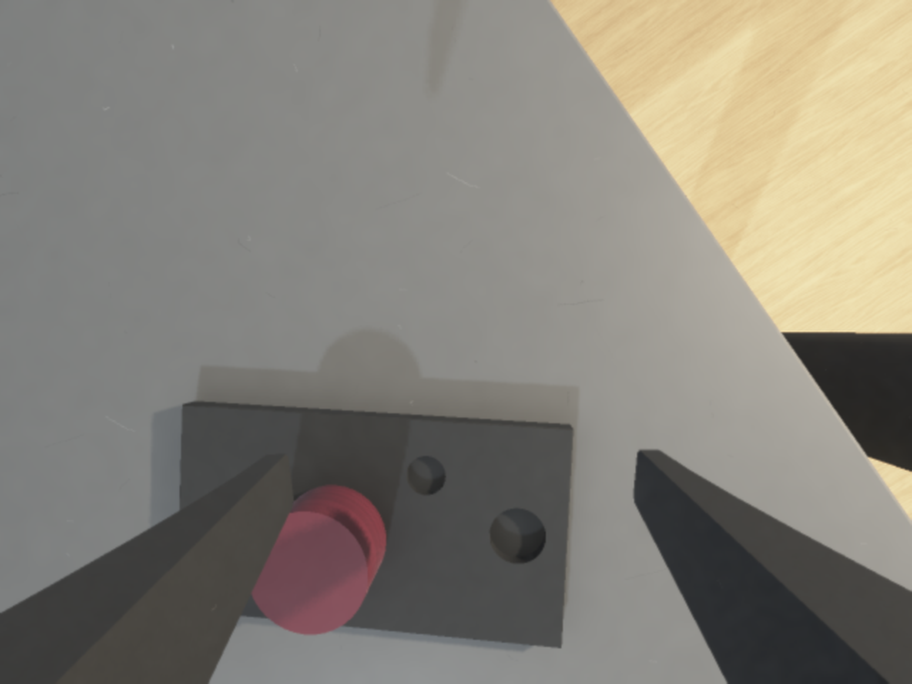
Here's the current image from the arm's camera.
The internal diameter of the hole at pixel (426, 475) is 1.5 cm.
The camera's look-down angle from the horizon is 85 degrees.
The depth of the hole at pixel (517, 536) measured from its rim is 0.5 cm.
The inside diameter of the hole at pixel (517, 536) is 2.1 cm.
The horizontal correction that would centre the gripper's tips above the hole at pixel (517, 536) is 4.5 cm.
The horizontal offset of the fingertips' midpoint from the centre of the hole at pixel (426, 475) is 2.7 cm.
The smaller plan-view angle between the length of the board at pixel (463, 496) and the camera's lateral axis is 3 degrees.
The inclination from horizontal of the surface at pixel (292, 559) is 0 degrees.
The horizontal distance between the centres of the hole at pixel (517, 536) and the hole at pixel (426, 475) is 4.0 cm.
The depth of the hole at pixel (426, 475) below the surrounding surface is 0.3 cm.
